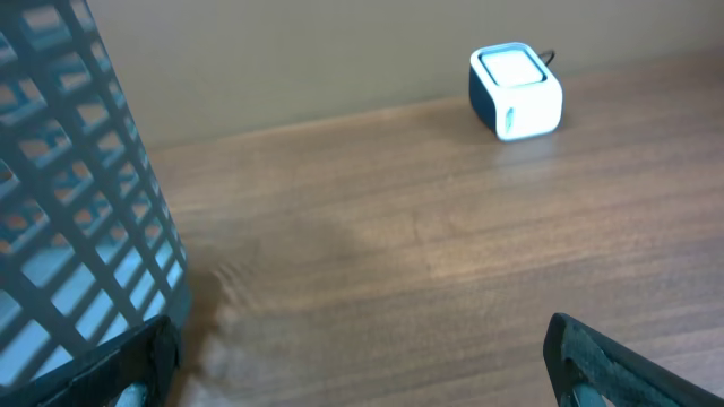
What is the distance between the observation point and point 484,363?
0.258 m

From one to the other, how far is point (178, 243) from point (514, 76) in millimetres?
440

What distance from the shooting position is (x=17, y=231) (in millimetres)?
165

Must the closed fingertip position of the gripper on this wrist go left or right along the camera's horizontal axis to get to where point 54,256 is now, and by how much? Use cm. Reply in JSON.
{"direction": "left", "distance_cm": 15.5}

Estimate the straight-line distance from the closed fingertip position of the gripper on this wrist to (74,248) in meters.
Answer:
0.184

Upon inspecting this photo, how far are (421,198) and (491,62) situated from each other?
0.229 metres

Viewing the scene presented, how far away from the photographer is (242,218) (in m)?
0.432

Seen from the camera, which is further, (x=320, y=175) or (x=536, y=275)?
(x=320, y=175)

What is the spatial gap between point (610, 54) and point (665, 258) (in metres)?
0.484

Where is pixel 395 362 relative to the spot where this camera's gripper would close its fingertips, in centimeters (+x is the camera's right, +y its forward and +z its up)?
(2.5, 17.2, -8.2)

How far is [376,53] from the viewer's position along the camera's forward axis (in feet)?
1.925

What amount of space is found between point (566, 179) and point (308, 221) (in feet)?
0.961

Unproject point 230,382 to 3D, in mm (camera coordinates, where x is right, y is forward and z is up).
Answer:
(-99, 272, -133)

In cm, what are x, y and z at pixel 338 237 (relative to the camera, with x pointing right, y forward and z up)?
(-2.5, 38.3, -3.5)

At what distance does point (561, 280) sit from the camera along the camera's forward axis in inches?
11.96

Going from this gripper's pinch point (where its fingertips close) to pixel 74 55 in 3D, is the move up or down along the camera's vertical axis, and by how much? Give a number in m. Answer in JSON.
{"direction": "up", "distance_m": 0.115}

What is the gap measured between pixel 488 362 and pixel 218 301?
23.6 cm

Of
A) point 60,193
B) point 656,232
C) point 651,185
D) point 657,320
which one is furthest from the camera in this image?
point 651,185

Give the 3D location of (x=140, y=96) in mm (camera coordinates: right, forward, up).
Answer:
(-350, 573, 170)

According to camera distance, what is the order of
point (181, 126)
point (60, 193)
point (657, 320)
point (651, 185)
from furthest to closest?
point (181, 126) → point (651, 185) → point (657, 320) → point (60, 193)

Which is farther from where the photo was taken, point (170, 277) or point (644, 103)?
point (644, 103)

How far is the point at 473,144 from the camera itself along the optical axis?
0.496 m

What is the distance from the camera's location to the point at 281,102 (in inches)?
24.05

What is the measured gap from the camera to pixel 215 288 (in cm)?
35.0

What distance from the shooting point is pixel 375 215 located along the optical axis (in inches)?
15.90

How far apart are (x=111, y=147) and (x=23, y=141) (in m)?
0.057

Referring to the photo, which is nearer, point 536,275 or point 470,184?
point 536,275
